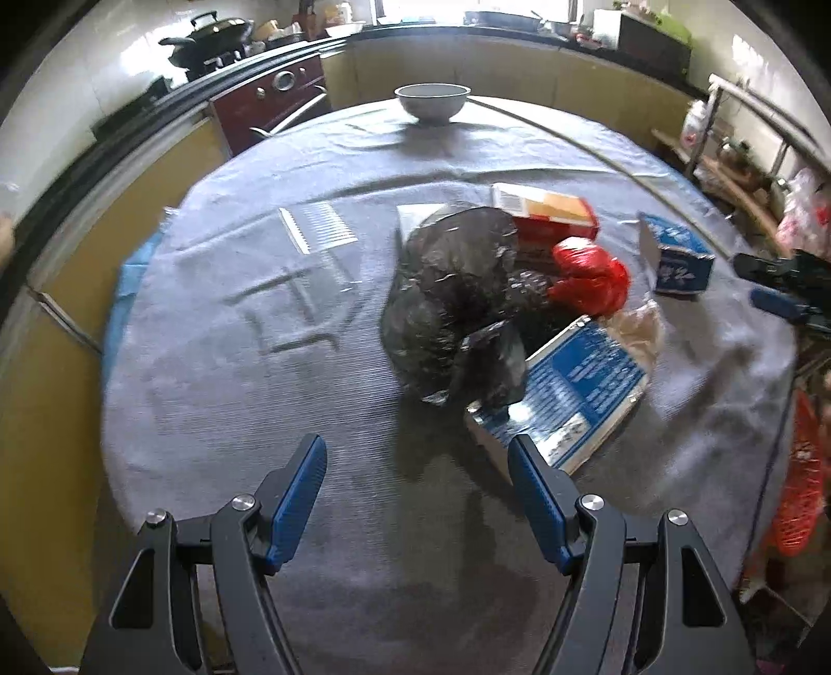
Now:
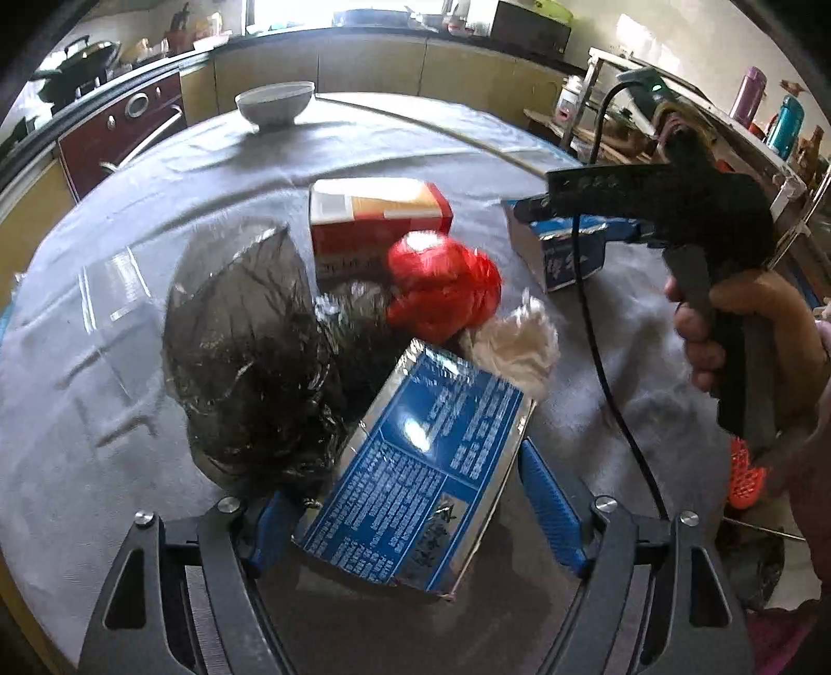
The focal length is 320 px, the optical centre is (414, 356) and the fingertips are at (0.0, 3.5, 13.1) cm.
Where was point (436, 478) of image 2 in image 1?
[575, 403]
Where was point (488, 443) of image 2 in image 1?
[614, 394]
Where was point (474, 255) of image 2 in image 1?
[614, 260]
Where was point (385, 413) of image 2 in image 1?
[555, 350]
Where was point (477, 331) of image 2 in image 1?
[609, 317]
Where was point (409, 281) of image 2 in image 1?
[568, 269]
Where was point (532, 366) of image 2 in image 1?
[644, 351]
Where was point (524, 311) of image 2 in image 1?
[643, 308]
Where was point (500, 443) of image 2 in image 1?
[621, 397]
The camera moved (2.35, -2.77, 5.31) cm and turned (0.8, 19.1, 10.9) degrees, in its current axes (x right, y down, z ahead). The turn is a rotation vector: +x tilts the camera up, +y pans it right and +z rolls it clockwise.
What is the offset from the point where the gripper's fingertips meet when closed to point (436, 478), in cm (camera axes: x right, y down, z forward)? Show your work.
In image 1: (575, 403)
Lens distortion: significant, but it mostly cancels in the depth
With the camera's turn undone = (575, 403) rotated by (-0.8, -19.1, -10.9) degrees = (463, 384)
Parallax in y = 384 - 478 = -94 px
Pixels from centre = 384 - 356 = 28 px
Depth = (focal length * move down - pixels from centre * move ahead) / parallax = (320 * (-2.77) - 28 * 5.31) / (-94) = (-886.4 - 148.68) / (-94) = -1035.08 / (-94) = 11.0 cm
Right of the camera: about 0.8 cm
Down from the camera: about 4.5 cm
Offset = (right, down, depth) - fingertips = (0.8, 4.5, 11.0) - (0.0, 3.5, 13.1) = (0.8, 1.0, -2.1) cm
Is that point where the fingertips would close? yes
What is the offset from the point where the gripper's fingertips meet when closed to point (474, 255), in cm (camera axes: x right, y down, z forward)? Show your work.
In image 1: (614, 260)
Lens distortion: too large to triangulate
Depth: about 14.9 cm
Right of the camera: about 3.0 cm
Down from the camera: about -5.0 cm
Offset = (right, down, depth) - fingertips = (3.0, -5.0, 14.9) - (0.0, 3.5, 13.1) = (3.0, -8.5, 1.8) cm
Is that point where the fingertips would close? no
